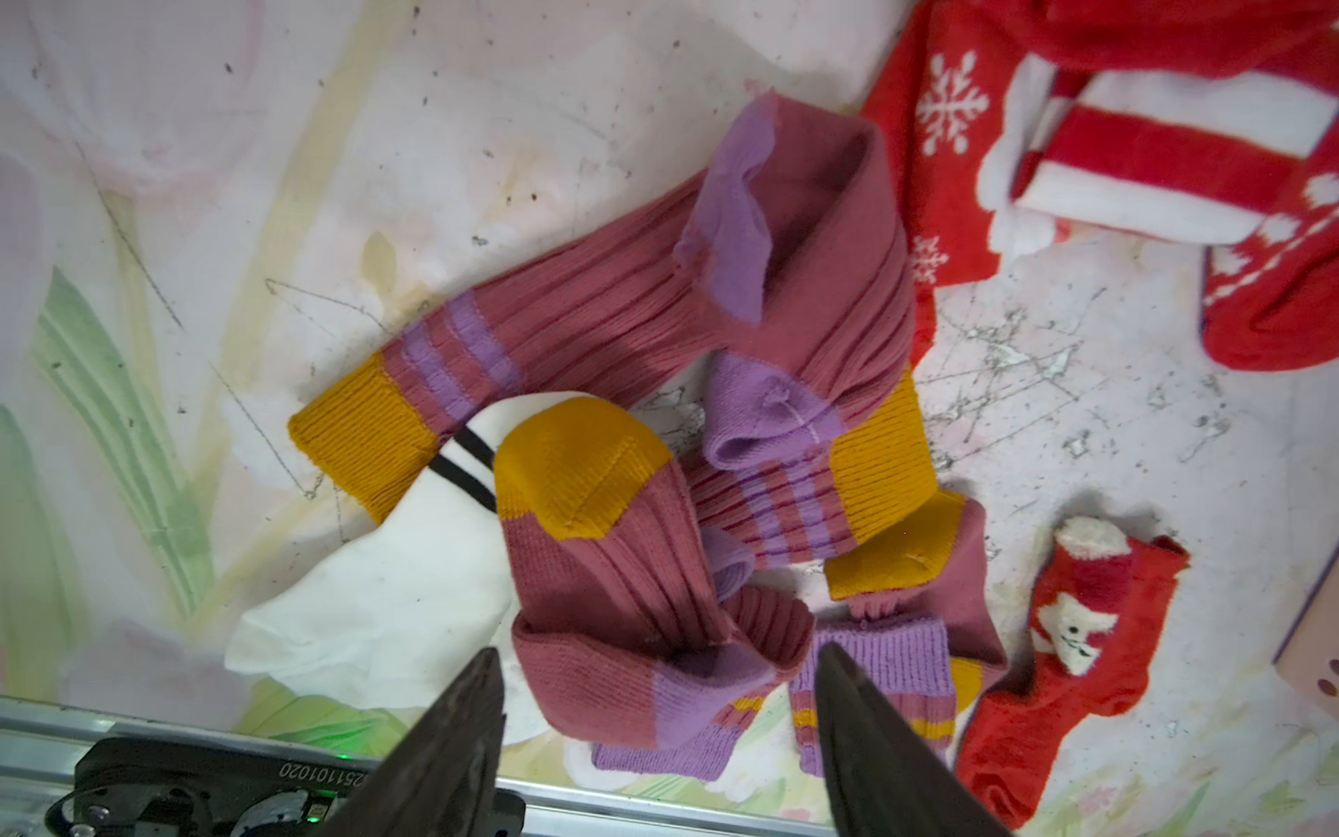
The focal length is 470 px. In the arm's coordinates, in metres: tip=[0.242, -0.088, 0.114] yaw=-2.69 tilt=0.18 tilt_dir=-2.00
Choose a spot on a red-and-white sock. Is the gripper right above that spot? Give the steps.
Red-and-white sock: at (1104, 588)
Going straight down, the gripper lands at: (639, 537)
Gap right in the image ≈ 0.218 m
Gap up in the image ≈ -0.070 m
Image right, in the arm's axes = (cos(yaw), sin(yaw)) = (cos(-2.69), sin(-2.69)) = (-0.900, -0.436)
Image up, in the arm's axes = (-sin(yaw), cos(yaw)) = (0.436, -0.900)
Move = gap right × image right + gap up × image up = 0.218 × (-0.900, -0.436) + (-0.070) × (0.436, -0.900) = (-0.227, -0.032) m
Goal = tip + move = (0.242, -0.088) + (-0.227, -0.032) = (0.015, -0.120) m
Distance to move = √((-0.227)² + (-0.032)²) = 0.229 m
Lined up (within 0.02 m)? 0.229 ≥ 0.02, so no
